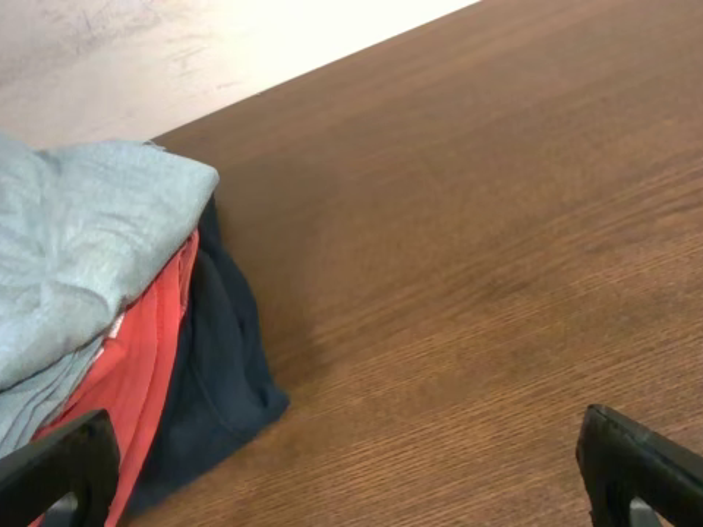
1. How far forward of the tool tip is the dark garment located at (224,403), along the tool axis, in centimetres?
10.6 centimetres.
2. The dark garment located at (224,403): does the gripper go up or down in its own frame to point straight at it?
Down.
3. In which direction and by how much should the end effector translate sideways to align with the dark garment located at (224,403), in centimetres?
6.1 centimetres to the left.
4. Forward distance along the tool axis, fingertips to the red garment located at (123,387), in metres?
0.097 metres.
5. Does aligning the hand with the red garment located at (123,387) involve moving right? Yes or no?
No.
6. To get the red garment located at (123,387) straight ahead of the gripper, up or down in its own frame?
Down.
